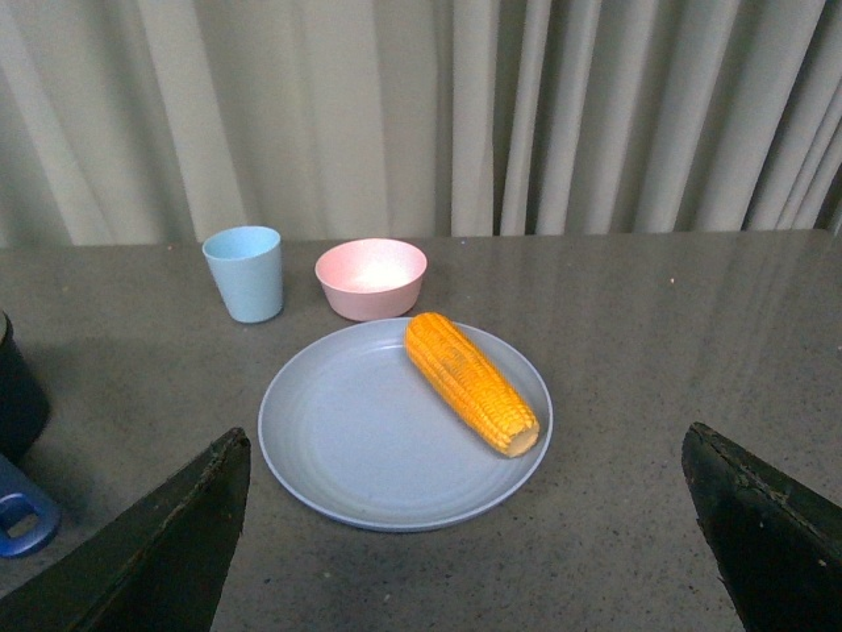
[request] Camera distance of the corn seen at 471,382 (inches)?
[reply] ~15.9 in
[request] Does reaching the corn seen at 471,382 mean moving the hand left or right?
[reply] right
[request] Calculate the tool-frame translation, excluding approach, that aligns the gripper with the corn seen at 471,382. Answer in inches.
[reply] right 1.2 in, then down 6.8 in
